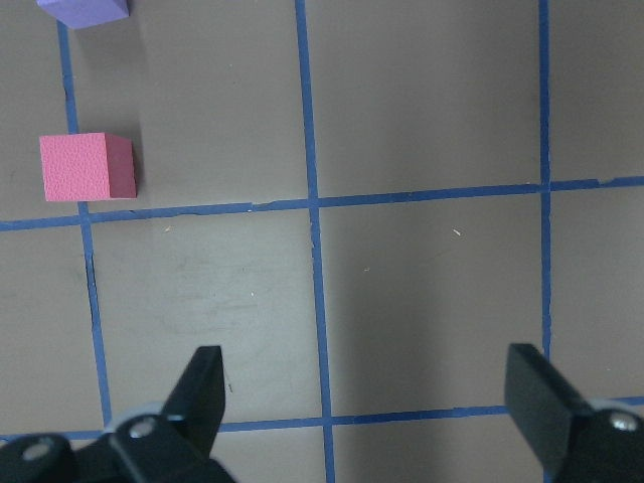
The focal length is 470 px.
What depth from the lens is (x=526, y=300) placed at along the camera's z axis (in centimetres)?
49.5

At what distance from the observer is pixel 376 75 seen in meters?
0.471

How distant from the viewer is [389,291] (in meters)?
0.494

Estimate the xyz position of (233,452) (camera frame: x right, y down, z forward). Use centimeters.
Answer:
(-10.5, 23.2, 51.4)

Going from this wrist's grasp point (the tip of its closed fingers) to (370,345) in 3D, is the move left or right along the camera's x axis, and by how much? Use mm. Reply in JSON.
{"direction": "right", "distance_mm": 32}

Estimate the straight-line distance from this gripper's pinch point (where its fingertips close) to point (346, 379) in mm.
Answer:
363

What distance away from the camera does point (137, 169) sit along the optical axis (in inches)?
18.96

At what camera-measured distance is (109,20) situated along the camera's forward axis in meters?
0.463

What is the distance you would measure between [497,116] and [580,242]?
15.7 centimetres

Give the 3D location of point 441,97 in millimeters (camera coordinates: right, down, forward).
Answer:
(111, -144, 473)

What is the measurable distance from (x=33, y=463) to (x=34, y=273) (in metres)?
0.480

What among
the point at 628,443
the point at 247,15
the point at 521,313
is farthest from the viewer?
the point at 521,313

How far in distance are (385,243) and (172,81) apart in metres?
0.271

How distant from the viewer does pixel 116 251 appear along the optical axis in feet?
1.610

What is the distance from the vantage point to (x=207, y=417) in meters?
0.126

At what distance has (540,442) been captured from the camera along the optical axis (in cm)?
12.0

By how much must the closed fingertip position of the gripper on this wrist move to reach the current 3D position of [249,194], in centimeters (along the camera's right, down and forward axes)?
(-9.5, -8.5, 32.5)

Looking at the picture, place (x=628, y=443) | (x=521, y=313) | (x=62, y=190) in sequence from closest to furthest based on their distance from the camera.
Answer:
(x=628, y=443) < (x=62, y=190) < (x=521, y=313)

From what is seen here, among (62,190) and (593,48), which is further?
(593,48)

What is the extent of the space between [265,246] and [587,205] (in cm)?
33.5

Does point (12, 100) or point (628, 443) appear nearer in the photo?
point (628, 443)

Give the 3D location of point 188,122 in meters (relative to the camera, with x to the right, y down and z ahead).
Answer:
(-0.143, -0.119, 0.477)

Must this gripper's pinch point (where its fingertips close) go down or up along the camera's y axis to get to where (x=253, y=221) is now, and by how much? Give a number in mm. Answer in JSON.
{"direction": "up", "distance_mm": 57}

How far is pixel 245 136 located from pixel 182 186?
0.271 ft

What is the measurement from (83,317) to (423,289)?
0.361 m

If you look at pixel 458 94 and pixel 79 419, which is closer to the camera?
pixel 458 94

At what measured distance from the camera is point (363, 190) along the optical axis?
48.3 cm
